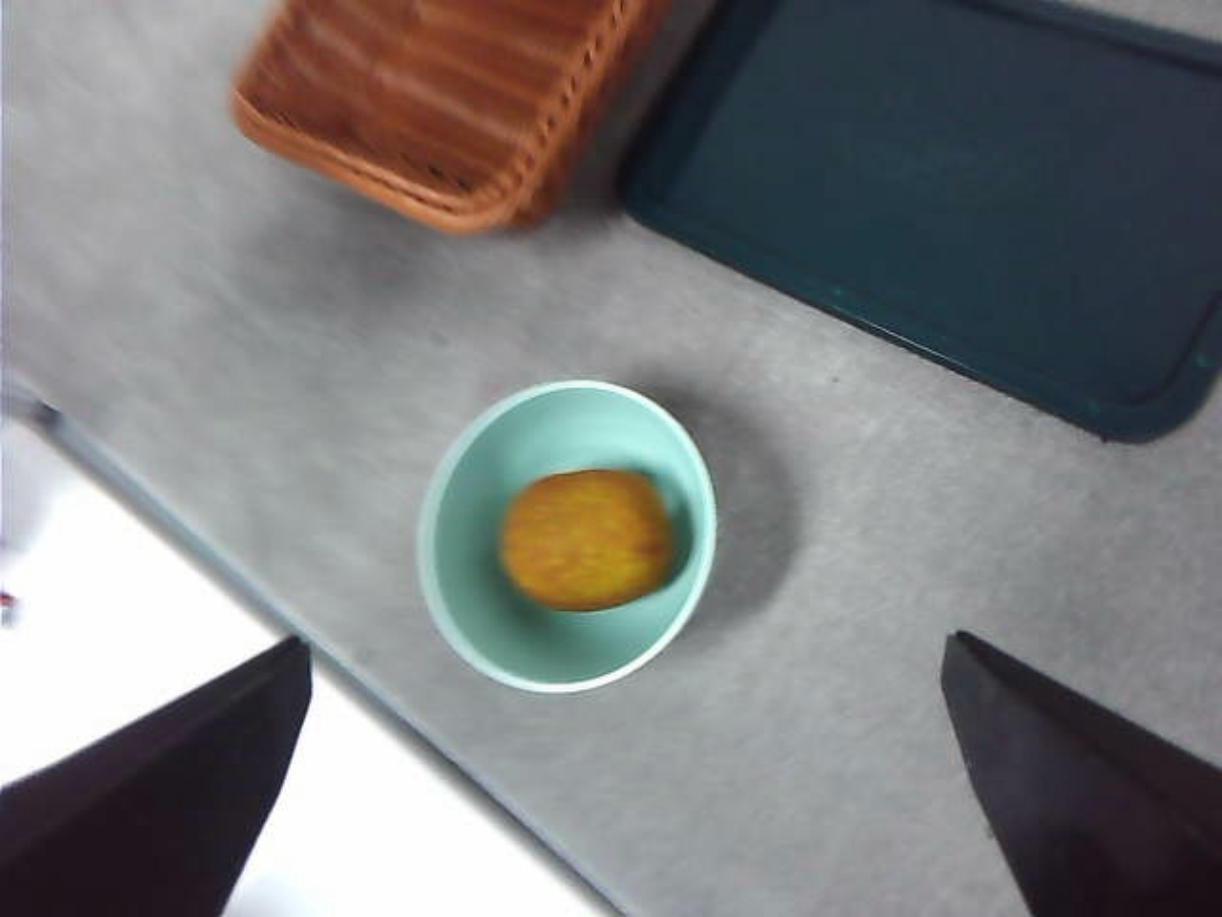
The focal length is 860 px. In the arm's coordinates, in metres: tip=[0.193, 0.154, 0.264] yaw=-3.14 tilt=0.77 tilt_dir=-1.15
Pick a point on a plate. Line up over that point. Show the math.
Plate: at (936, 191)
Going straight down, the gripper lands at: (846, 716)
Error right in the picture ≈ 0.053 m
Error up in the picture ≈ 0.214 m
Picture right, in the arm's axes = (cos(yaw), sin(yaw)) = (cos(-3.14), sin(-3.14)) = (-1.000, -0.002)
Picture up, in the arm's axes = (-sin(yaw), cos(yaw)) = (0.002, -1.000)
Move = error right × picture right + error up × picture up = 0.053 × (-1.000, -0.002) + 0.214 × (0.002, -1.000) = (-0.053, -0.214) m
Goal = tip + move = (0.193, 0.154) + (-0.053, -0.214) = (0.140, -0.060) m
Distance to move = √((-0.053)² + (-0.214)²) = 0.220 m
Already lined up (within 0.02 m)? 0.220 ≥ 0.02, so no
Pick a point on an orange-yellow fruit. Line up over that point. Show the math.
Orange-yellow fruit: at (585, 539)
Going straight down, the gripper lands at: (846, 716)
Error right in the picture ≈ -0.089 m
Error up in the picture ≈ 0.065 m
Picture right, in the arm's axes = (cos(yaw), sin(yaw)) = (cos(-3.14), sin(-3.14)) = (-1.000, -0.002)
Picture up, in the arm's axes = (-sin(yaw), cos(yaw)) = (0.002, -1.000)
Move = error right × picture right + error up × picture up = -0.089 × (-1.000, -0.002) + 0.065 × (0.002, -1.000) = (0.089, -0.065) m
Goal = tip + move = (0.193, 0.154) + (0.089, -0.065) = (0.282, 0.089) m
Distance to move = √(0.089² + (-0.065)²) = 0.110 m
Already lined up (within 0.02 m)? 0.110 ≥ 0.02, so no
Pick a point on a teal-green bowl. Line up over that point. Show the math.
Teal-green bowl: at (459, 574)
Going straight down, the gripper lands at: (846, 716)
Error right in the picture ≈ -0.139 m
Error up in the picture ≈ 0.052 m
Picture right, in the arm's axes = (cos(yaw), sin(yaw)) = (cos(-3.14), sin(-3.14)) = (-1.000, -0.002)
Picture up, in the arm's axes = (-sin(yaw), cos(yaw)) = (0.002, -1.000)
Move = error right × picture right + error up × picture up = -0.139 × (-1.000, -0.002) + 0.052 × (0.002, -1.000) = (0.139, -0.052) m
Goal = tip + move = (0.193, 0.154) + (0.139, -0.052) = (0.332, 0.102) m
Distance to move = √(0.139² + (-0.052)²) = 0.148 m
Already lined up (within 0.02 m)? 0.148 ≥ 0.02, so no
